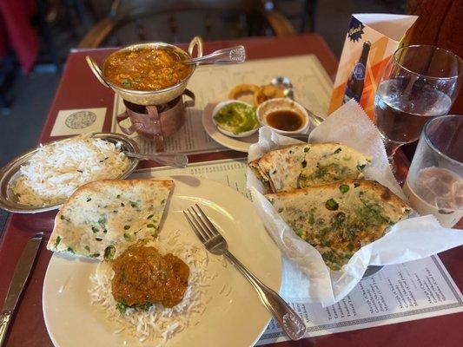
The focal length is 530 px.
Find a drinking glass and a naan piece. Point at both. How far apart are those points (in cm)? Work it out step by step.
Drinking glass: at (414, 92), depth ~ 58.9 cm
Naan piece: at (340, 216), depth ~ 53.3 cm
Difference across the image ~ 16.4 cm
Depth difference = 58.9 - 53.3 = 5.6 cm
Straight-line distance = sqrt(difference across the image**2 + depth difference**2) = sqrt(16.4**2 + 5.6**2) = 17.3 cm
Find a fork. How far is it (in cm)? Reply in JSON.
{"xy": [260, 287], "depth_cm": 49.9}
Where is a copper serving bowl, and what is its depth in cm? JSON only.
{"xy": [150, 94], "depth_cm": 61.0}
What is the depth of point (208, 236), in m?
0.553
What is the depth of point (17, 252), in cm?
56.1
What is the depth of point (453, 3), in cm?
56.9
